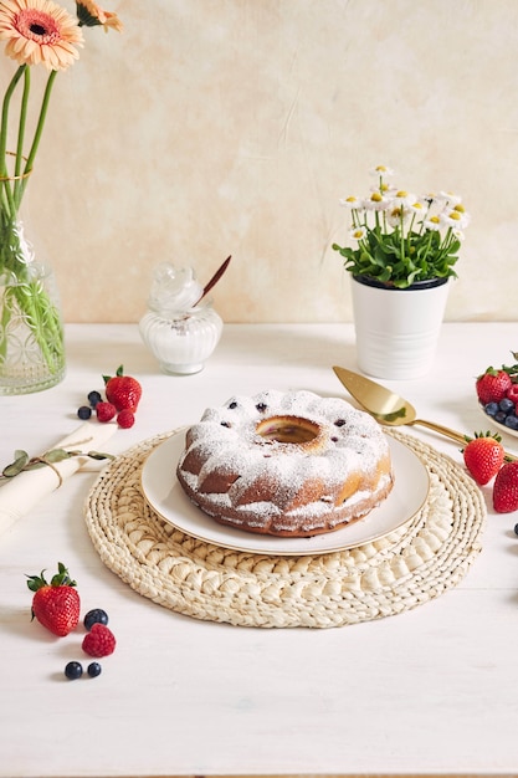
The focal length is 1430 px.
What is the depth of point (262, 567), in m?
1.304
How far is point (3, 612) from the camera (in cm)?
125.7
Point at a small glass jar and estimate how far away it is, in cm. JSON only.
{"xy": [181, 338], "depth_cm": 169.9}
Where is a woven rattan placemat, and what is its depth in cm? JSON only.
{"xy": [287, 579], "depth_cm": 128.6}
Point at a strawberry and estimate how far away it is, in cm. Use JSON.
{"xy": [55, 602], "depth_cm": 122.1}
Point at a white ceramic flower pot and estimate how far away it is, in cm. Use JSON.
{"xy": [398, 327], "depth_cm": 168.7}
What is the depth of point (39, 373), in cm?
168.3
